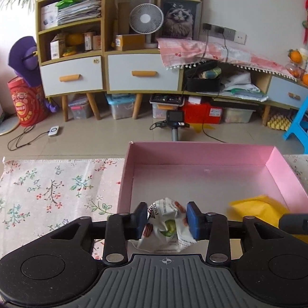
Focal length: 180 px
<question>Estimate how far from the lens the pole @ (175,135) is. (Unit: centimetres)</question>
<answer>82.6 cm</answer>
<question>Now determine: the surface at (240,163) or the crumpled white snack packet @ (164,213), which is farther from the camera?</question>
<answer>the surface at (240,163)</answer>
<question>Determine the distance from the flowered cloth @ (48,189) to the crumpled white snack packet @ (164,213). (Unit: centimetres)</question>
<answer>19.8 cm</answer>
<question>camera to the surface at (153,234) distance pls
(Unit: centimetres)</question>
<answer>14.7 cm</answer>
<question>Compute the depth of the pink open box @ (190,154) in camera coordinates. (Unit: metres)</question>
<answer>0.272 m</answer>
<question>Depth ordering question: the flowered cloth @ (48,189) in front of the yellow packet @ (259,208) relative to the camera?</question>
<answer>no</answer>
